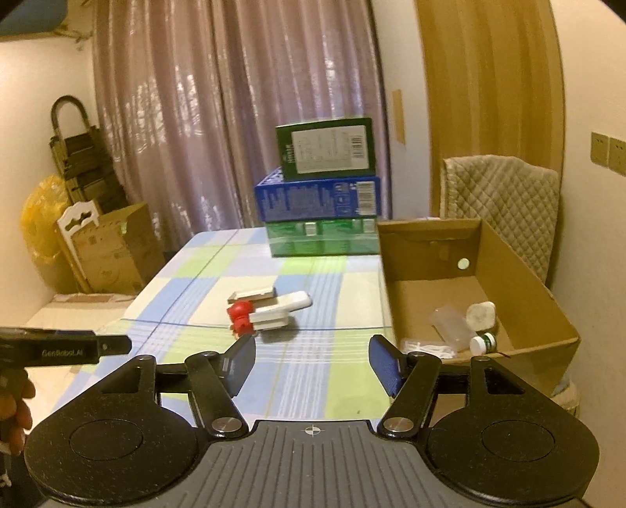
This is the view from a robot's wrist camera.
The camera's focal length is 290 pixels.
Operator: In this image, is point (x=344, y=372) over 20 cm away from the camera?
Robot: yes
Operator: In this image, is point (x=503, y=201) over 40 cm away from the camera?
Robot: yes
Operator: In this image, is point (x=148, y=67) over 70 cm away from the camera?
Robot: yes
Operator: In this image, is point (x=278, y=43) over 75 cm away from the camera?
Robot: yes
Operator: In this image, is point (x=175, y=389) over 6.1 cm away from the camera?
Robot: yes
